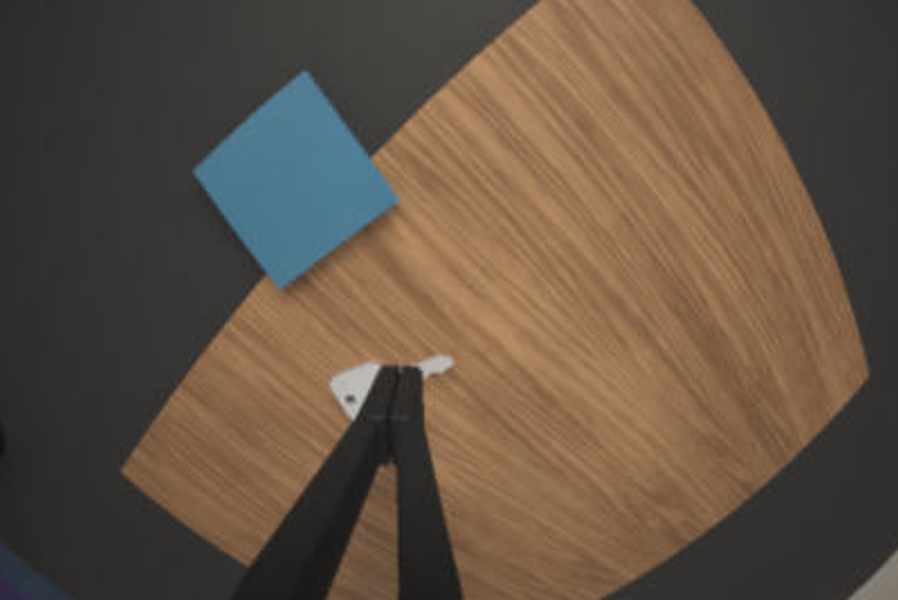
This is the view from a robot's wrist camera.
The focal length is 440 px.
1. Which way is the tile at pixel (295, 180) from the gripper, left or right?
Left
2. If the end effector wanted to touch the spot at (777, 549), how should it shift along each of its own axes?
Right 25.8 cm, down 18.9 cm and forward 4.2 cm
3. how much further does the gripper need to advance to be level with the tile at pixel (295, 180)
1.1 cm
